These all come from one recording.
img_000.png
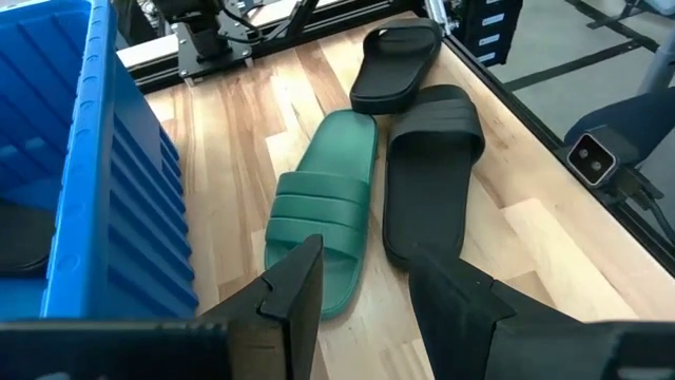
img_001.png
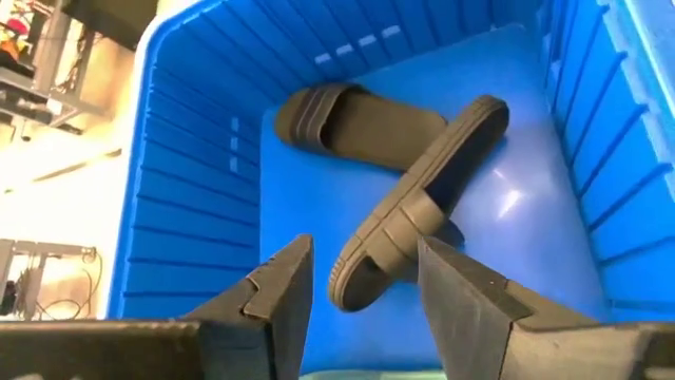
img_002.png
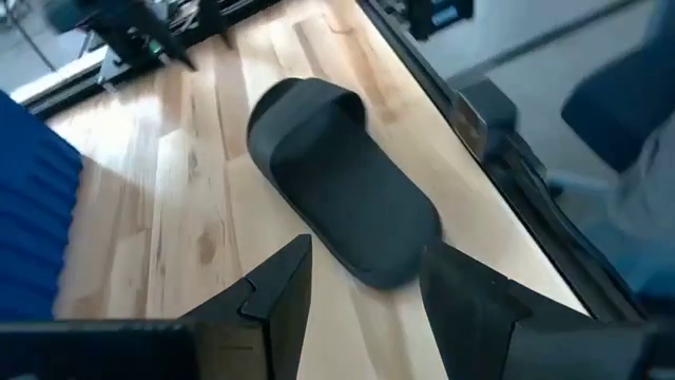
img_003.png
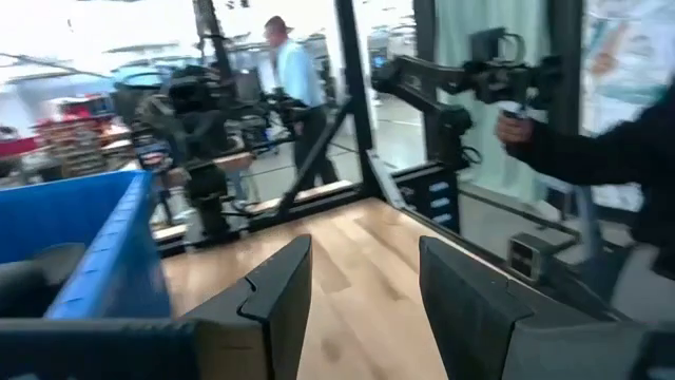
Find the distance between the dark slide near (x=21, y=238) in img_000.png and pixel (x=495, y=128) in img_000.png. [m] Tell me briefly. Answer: About 0.58 metres apart.
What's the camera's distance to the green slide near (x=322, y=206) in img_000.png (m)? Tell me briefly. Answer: Roughly 0.33 metres from the viewpoint.
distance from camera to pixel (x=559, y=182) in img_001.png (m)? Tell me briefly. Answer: The camera is 0.33 metres from pixel (x=559, y=182) in img_001.png.
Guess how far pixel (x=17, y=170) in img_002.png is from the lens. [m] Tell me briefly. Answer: Roughly 0.37 metres from the viewpoint.
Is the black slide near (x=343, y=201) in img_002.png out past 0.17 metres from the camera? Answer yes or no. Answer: Yes.
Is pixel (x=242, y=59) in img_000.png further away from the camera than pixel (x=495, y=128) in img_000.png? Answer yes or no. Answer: Yes.
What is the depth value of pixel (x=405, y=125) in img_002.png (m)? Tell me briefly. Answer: Approximately 0.32 metres.
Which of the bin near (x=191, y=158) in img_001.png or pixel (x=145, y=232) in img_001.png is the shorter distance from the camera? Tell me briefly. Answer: That would be pixel (x=145, y=232) in img_001.png.
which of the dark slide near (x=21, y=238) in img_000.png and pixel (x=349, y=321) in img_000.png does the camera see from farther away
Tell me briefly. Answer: It's the dark slide near (x=21, y=238) in img_000.png.
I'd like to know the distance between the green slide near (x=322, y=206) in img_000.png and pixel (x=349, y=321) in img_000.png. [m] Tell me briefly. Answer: Looks like 0.11 metres.
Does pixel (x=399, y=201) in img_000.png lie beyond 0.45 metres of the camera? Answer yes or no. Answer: No.
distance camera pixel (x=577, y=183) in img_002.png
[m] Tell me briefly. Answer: Somewhere near 1.08 metres.
